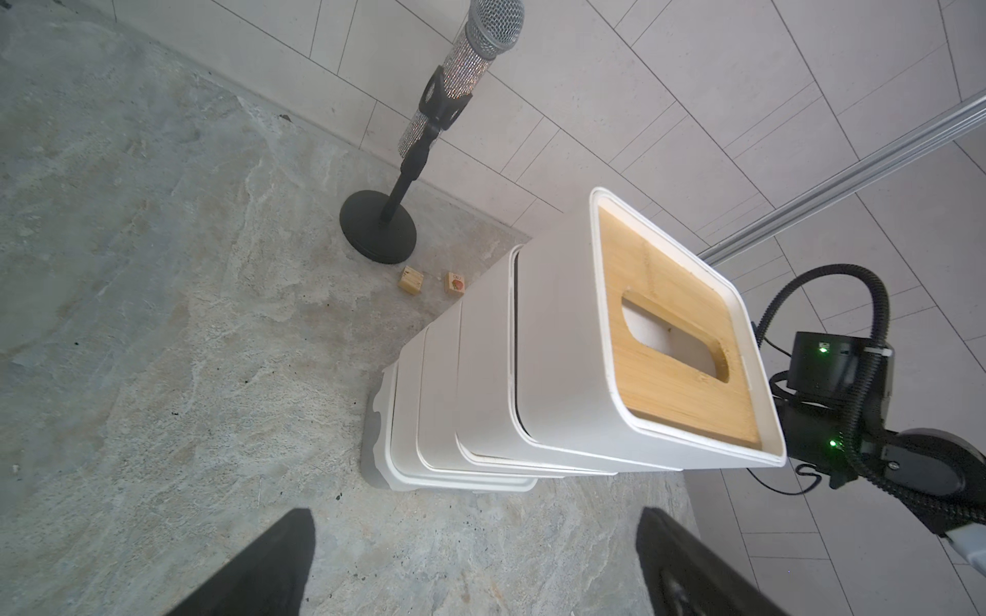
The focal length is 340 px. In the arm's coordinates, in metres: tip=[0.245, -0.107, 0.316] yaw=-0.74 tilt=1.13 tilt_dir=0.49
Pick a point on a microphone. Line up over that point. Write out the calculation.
Microphone: at (488, 37)
Where the gripper would land: (283, 541)
Gap right in the picture ≈ 0.025 m
Gap up in the picture ≈ 0.357 m
Picture right, in the arm's axes = (cos(yaw), sin(yaw)) = (cos(-0.74), sin(-0.74)) = (0.738, -0.674)
Picture up, in the arm's axes = (-sin(yaw), cos(yaw)) = (0.674, 0.738)
Move = gap right × picture right + gap up × picture up = 0.025 × (0.738, -0.674) + 0.357 × (0.674, 0.738) = (0.259, 0.247) m
Goal = tip + move = (0.245, -0.107) + (0.259, 0.247) = (0.504, 0.140) m
Length of the move = √(0.259² + 0.247²) = 0.358 m
Already lined up (within 0.02 m)? 0.358 ≥ 0.02, so no
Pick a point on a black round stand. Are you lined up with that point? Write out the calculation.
Black round stand: at (385, 242)
Where the gripper would land: (283, 541)
Gap right in the picture ≈ 0.037 m
Gap up in the picture ≈ 0.341 m
Picture right, in the arm's axes = (cos(yaw), sin(yaw)) = (cos(-0.74), sin(-0.74)) = (0.738, -0.674)
Picture up, in the arm's axes = (-sin(yaw), cos(yaw)) = (0.674, 0.738)
Move = gap right × picture right + gap up × picture up = 0.037 × (0.738, -0.674) + 0.341 × (0.674, 0.738) = (0.257, 0.227) m
Goal = tip + move = (0.245, -0.107) + (0.257, 0.227) = (0.502, 0.120) m
Length of the move = √(0.257² + 0.227²) = 0.343 m
Lined up (within 0.02 m)? 0.343 ≥ 0.02, so no
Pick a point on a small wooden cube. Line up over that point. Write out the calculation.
Small wooden cube: at (412, 276)
Where the gripper would land: (283, 541)
Gap right in the picture ≈ 0.082 m
Gap up in the picture ≈ 0.303 m
Picture right, in the arm's axes = (cos(yaw), sin(yaw)) = (cos(-0.74), sin(-0.74)) = (0.738, -0.674)
Picture up, in the arm's axes = (-sin(yaw), cos(yaw)) = (0.674, 0.738)
Move = gap right × picture right + gap up × picture up = 0.082 × (0.738, -0.674) + 0.303 × (0.674, 0.738) = (0.265, 0.168) m
Goal = tip + move = (0.245, -0.107) + (0.265, 0.168) = (0.510, 0.061) m
Length of the move = √(0.265² + 0.168²) = 0.314 m
Already lined up (within 0.02 m)? 0.314 ≥ 0.02, so no
